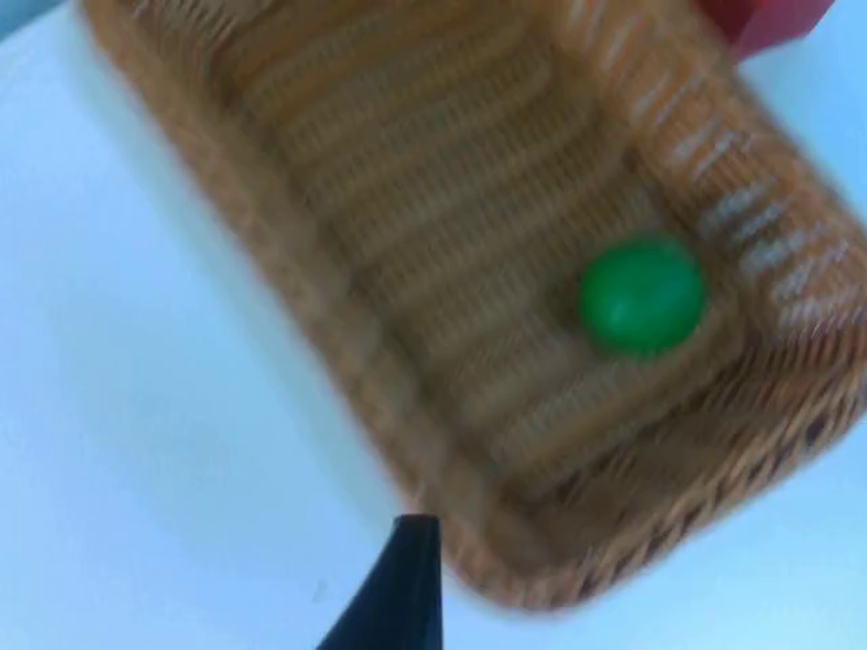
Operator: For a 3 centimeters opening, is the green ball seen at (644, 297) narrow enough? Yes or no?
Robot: No
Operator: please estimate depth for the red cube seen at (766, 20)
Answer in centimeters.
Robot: The camera is 34.3 centimeters from the red cube seen at (766, 20).
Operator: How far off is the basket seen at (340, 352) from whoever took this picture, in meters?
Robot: Estimated at 0.274 meters.
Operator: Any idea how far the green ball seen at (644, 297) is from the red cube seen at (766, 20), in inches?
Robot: Around 5.0 inches.
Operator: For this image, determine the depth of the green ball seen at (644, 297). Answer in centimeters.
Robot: About 32.7 centimeters.
